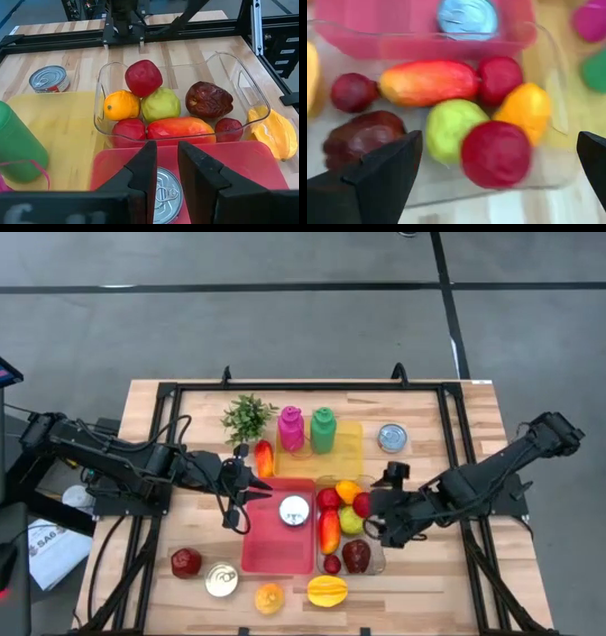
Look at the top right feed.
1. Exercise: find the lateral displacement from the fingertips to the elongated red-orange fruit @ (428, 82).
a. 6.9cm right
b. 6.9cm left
b
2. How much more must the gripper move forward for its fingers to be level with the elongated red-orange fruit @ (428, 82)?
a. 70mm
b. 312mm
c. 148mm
c
